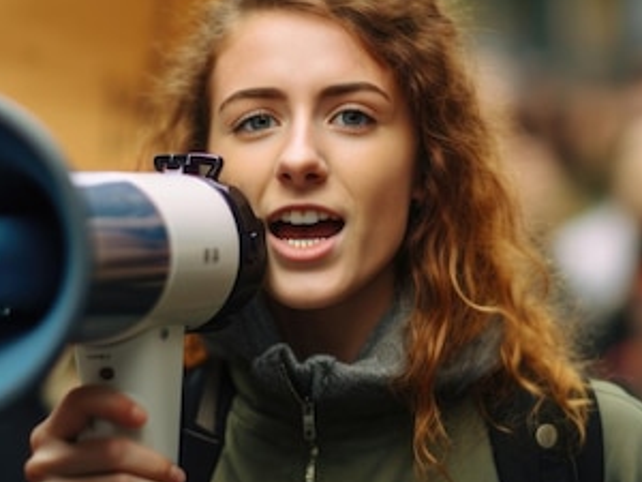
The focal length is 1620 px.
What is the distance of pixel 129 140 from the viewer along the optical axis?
3.91 m

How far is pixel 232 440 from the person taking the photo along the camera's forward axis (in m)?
2.21

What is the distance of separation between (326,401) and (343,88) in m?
0.41

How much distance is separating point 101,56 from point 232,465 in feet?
6.64

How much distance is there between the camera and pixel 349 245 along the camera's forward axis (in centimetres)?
212

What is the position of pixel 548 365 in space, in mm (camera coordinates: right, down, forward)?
(311, 169, 2219)

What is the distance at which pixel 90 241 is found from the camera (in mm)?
1616

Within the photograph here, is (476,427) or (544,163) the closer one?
(476,427)

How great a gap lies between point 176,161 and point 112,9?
81.2 inches

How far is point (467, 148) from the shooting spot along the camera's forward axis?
232 centimetres

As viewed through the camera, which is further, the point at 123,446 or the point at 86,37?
the point at 86,37

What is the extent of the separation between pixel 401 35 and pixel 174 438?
25.9 inches

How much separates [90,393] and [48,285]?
16 centimetres

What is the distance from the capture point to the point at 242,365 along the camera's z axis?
2210 millimetres

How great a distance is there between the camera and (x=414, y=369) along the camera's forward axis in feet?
6.99

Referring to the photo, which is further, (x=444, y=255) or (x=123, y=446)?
(x=444, y=255)

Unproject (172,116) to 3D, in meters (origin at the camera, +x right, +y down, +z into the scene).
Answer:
(-0.23, -0.19, 2.45)

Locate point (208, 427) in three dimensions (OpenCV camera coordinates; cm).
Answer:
(-15, 26, 223)

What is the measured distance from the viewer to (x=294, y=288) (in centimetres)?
212

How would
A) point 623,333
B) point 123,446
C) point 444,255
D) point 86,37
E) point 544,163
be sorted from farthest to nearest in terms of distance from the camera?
1. point 544,163
2. point 623,333
3. point 86,37
4. point 444,255
5. point 123,446

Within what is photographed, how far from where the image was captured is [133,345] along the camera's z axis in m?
1.88

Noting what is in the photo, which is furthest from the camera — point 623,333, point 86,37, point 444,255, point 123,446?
point 623,333

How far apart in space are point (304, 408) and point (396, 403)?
0.13 meters
